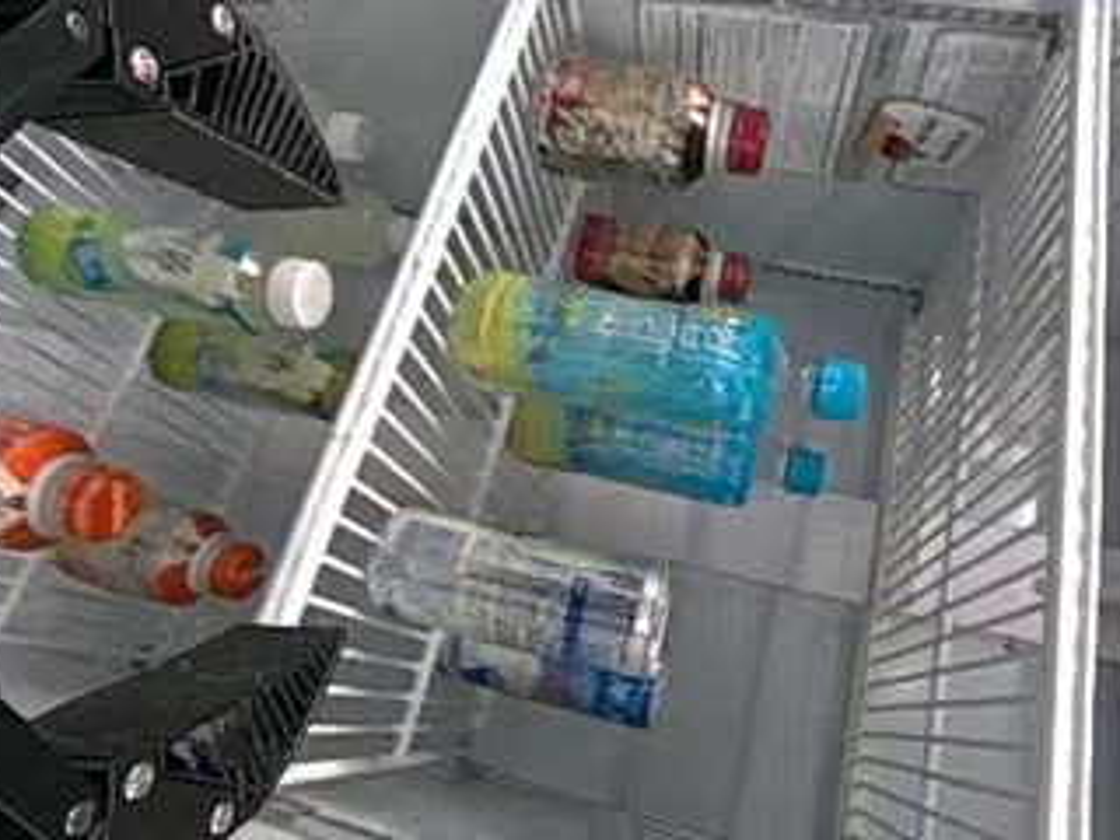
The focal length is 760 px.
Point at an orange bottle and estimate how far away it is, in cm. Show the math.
Location: (54, 495)
Edges: (61, 428), (61, 537)
Span in pixels = 537 - 428 = 109 px
Physical span ≈ 5.7 cm
Depth = focal length × physical span / span in pixels = 760 × 5.7 / 109 = 39.7 cm
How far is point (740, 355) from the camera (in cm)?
36.3
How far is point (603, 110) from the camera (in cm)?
41.6
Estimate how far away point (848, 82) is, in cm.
47.7
